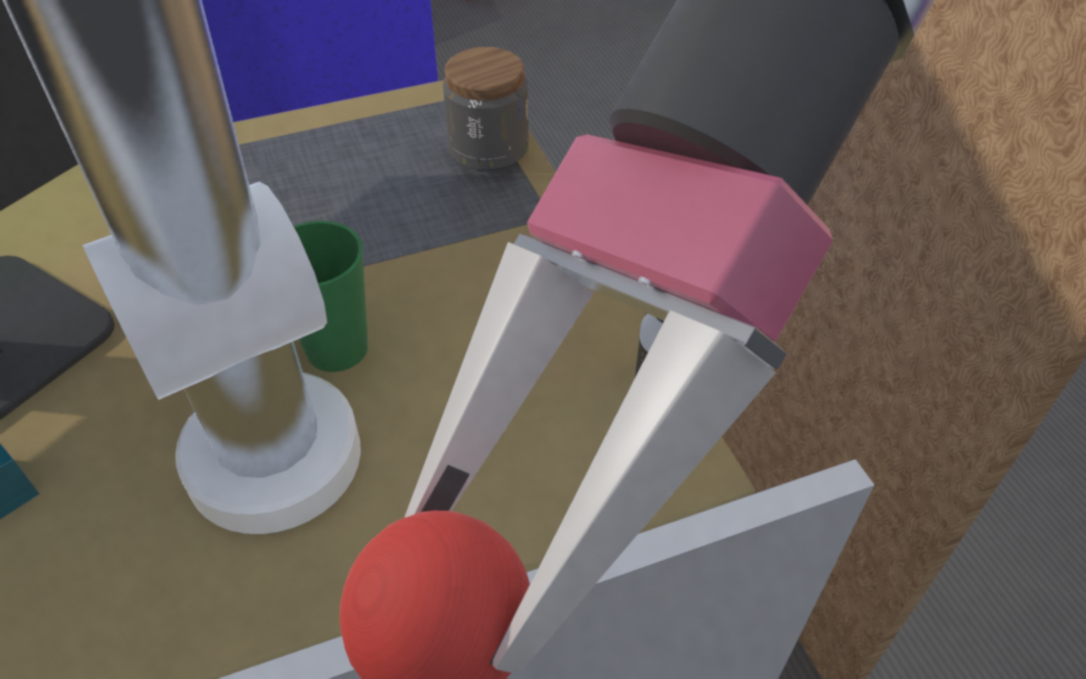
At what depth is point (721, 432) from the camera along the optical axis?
263 millimetres

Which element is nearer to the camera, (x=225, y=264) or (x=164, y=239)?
(x=164, y=239)

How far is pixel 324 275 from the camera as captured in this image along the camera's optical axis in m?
0.754

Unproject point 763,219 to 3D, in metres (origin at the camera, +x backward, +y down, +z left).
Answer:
(-0.249, -0.033, -0.061)

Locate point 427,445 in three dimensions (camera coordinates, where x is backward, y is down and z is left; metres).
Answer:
(-0.710, 0.083, 0.091)

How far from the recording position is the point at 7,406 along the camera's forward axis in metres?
0.725

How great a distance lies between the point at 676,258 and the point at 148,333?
0.353 metres

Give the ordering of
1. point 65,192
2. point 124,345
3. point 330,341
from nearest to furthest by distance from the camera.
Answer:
point 330,341, point 124,345, point 65,192

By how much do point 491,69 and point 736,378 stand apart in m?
0.706

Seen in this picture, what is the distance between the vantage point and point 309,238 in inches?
28.64

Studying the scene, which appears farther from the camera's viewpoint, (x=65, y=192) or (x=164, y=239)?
(x=65, y=192)

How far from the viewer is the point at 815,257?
26.7 centimetres

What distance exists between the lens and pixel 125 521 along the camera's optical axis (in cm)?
66.4

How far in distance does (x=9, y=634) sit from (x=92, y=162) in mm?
364

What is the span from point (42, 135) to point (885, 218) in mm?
753

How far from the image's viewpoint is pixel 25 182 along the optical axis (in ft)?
2.445

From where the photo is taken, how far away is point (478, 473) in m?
0.693
